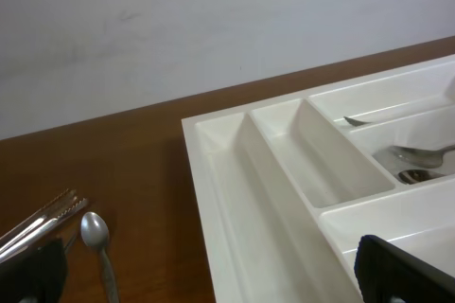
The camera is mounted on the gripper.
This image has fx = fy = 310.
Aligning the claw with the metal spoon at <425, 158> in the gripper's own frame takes 24.3 centimeters to the right and 9.5 centimeters down.
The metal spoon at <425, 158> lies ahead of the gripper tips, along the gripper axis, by 23.6 centimeters.
